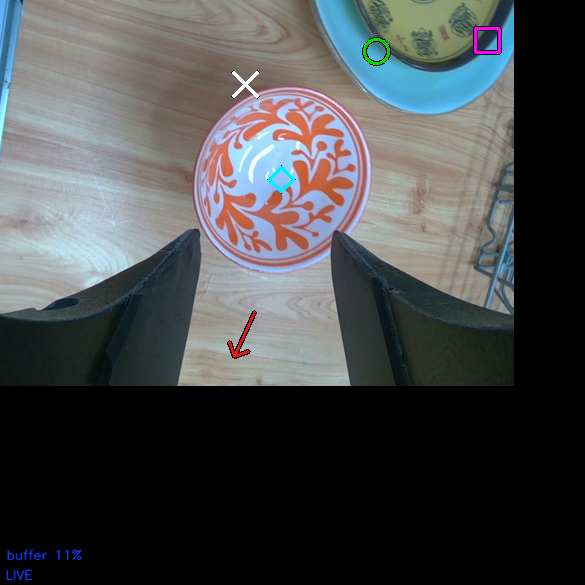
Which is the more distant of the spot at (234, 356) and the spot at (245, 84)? the spot at (234, 356)
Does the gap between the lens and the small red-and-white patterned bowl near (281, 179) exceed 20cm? yes
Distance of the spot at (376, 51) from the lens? 22.6cm
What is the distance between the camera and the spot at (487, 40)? 25.3cm
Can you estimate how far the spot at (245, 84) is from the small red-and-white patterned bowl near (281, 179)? 7.3cm
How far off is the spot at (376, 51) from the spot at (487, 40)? 10.0cm
